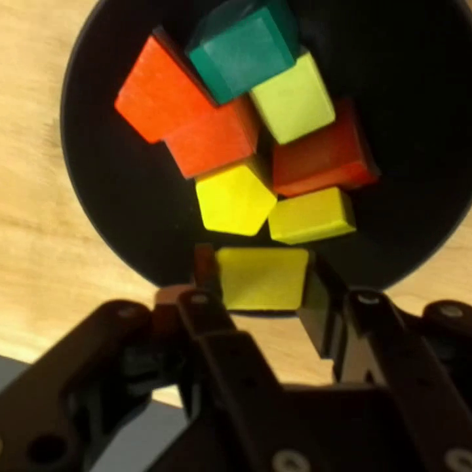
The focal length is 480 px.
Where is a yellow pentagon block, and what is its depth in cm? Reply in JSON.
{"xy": [235, 200], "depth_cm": 23.4}
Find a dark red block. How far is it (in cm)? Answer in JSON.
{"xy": [324, 154], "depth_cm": 21.8}
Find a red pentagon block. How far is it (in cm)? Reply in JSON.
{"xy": [162, 95], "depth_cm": 20.5}
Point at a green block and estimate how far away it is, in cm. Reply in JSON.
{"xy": [245, 56], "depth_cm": 19.3}
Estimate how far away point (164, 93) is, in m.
0.204
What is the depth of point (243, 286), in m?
0.157
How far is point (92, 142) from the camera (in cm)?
22.2
